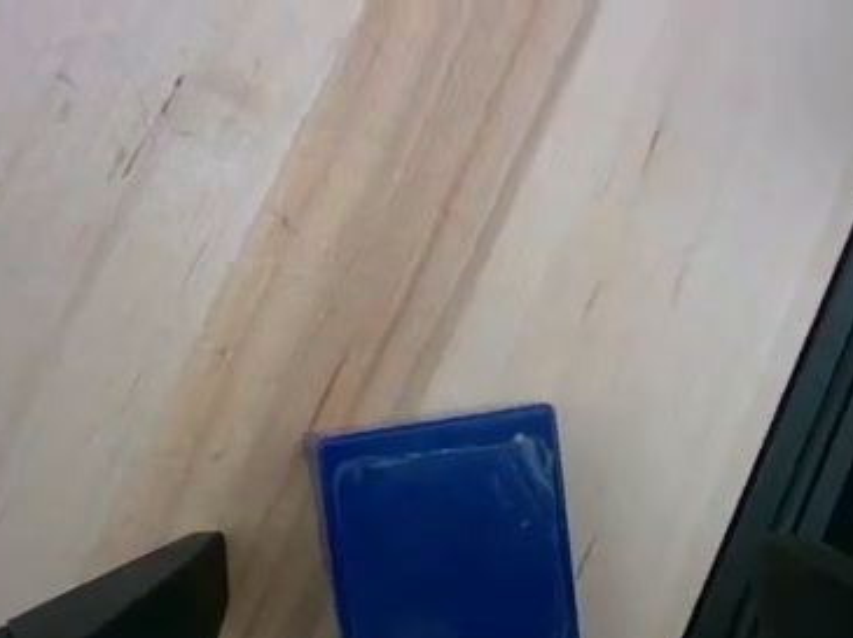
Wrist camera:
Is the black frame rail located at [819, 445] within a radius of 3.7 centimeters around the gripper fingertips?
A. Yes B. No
B
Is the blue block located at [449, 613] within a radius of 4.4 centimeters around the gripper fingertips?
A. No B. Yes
B
